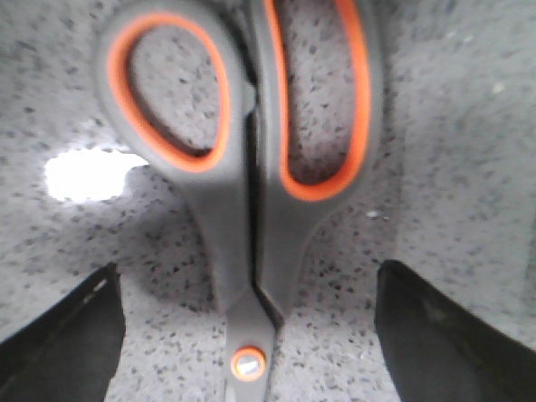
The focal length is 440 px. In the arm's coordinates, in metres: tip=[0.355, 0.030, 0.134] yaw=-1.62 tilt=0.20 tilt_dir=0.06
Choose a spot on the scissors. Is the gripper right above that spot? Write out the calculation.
Scissors: at (255, 238)
Going straight down, the gripper lands at: (252, 272)
Gap right in the picture ≈ 0.002 m
Gap up in the picture ≈ 0.010 m
Picture right, in the arm's axes = (cos(yaw), sin(yaw)) = (cos(-1.62), sin(-1.62)) = (-0.049, -0.999)
Picture up, in the arm's axes = (-sin(yaw), cos(yaw)) = (0.999, -0.049)
Move = gap right × picture right + gap up × picture up = 0.002 × (-0.049, -0.999) + 0.010 × (0.999, -0.049) = (0.010, -0.002) m
New position = tip + move = (0.355, 0.030) + (0.010, -0.002) = (0.365, 0.028) m
Length of the move = √(0.010² + (-0.002)²) = 0.010 m
Lined up (within 0.02 m)? 0.010 < 0.02, so yes
